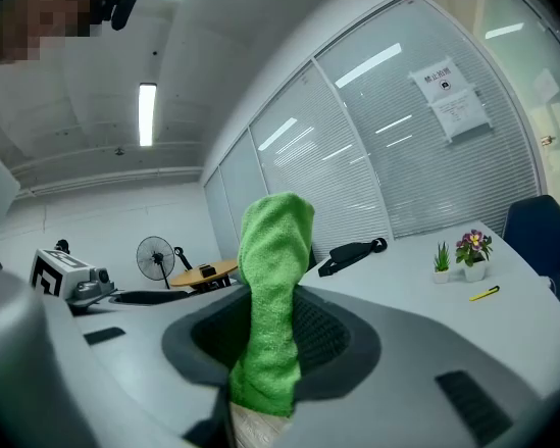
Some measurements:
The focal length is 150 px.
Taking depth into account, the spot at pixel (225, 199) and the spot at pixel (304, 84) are 210 cm apart.
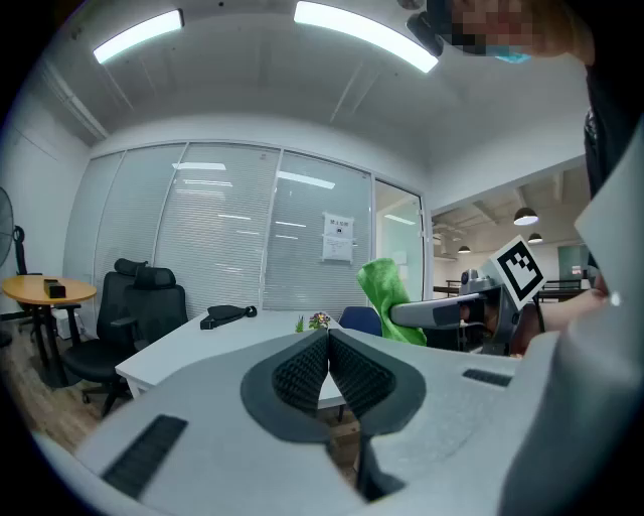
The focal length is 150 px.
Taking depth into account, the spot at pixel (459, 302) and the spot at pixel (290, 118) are 226 cm apart.
